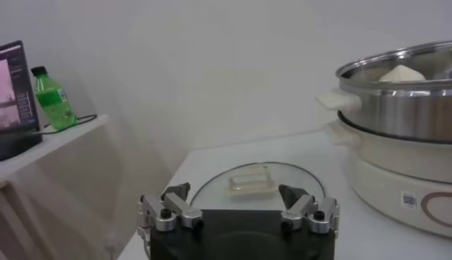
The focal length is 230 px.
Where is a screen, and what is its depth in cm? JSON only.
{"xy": [14, 92], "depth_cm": 66.5}
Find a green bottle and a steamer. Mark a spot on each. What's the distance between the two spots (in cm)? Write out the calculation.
Green bottle: at (54, 99), depth ≈ 59.4 cm
Steamer: at (395, 113), depth ≈ 28.8 cm
Difference across the image ≈ 66.1 cm
Depth difference = 59.4 - 28.8 = 30.6 cm
Straight-line distance = √(difference across the image² + depth difference²) = √(66.1² + 30.6²) = 72.8 cm
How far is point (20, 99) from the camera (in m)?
0.662
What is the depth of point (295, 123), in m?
0.718
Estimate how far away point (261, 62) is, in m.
0.669
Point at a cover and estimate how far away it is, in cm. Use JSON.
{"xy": [296, 176], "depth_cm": 52.6}
